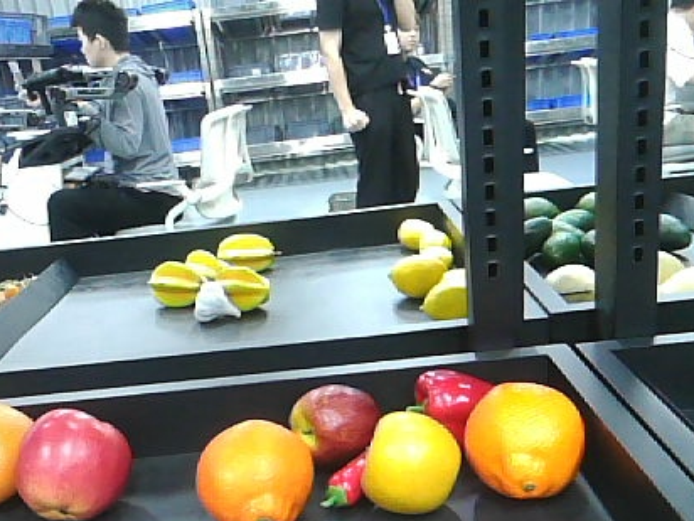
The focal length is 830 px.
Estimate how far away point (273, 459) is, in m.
0.627
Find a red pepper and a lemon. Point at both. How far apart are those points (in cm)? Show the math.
Red pepper: pixel (447, 395), depth ≈ 73.5 cm
Lemon: pixel (413, 456), depth ≈ 63.3 cm
Offset in the image plane ≈ 6.1 cm
Depth offset = 73.5 − 63.3 = 10.2 cm
Straight-line distance = √(offset in the image plane² + depth offset²) = √(6.1² + 10.2²) = 11.9 cm
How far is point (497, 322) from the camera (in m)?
0.808
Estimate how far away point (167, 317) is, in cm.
126.7
